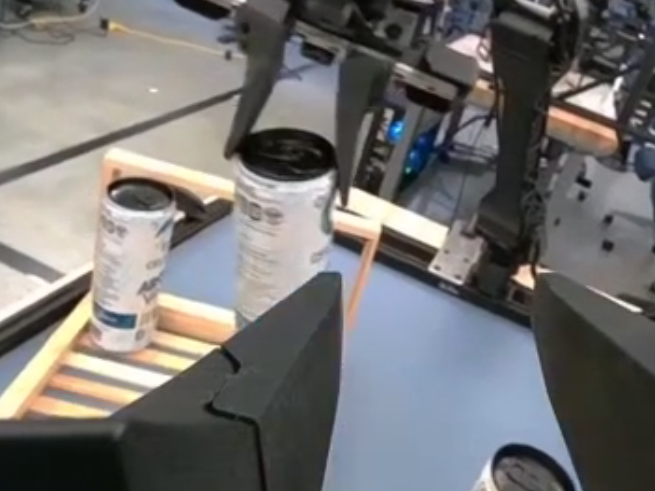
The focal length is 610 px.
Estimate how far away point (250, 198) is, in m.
0.33
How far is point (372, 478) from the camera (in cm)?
50.5
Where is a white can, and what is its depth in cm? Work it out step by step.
Pixel: (284, 161)
Opposite edges: (236, 226), (333, 226)
Size in the image = 333 − 236 = 97 px
True size ≈ 5.5 cm
Depth = focal length × true size ÷ size in the image = 610 × 5.5 ÷ 97 = 34.6 cm
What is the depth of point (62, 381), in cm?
48.8
